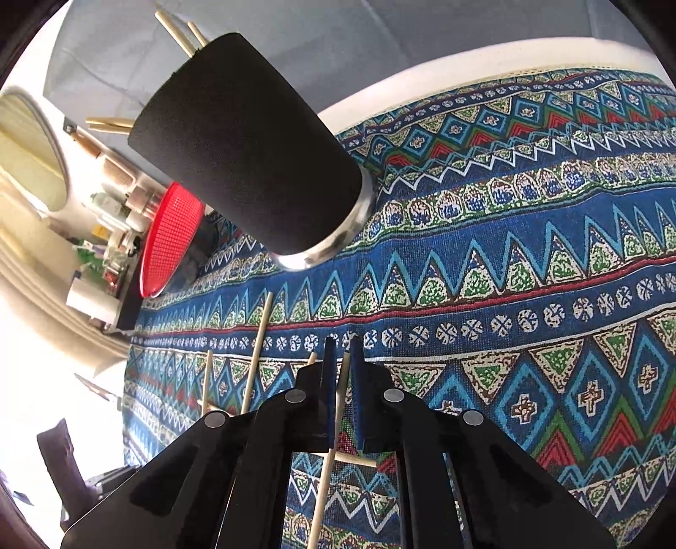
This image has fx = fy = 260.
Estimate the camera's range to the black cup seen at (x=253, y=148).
Around 13 cm.
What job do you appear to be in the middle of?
Picking up thin wooden sticks
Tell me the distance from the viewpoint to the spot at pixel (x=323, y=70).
Around 28 cm.
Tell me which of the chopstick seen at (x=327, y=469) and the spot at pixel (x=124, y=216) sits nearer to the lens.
The chopstick seen at (x=327, y=469).
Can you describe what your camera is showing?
A black gripper reaches toward thin wooden sticks on a blue patterned cloth, with a black cylindrical container holding more sticks and a red basket nearby.
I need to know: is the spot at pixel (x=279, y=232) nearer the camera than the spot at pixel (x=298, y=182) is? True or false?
False.
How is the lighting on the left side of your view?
Very bright and overexposed
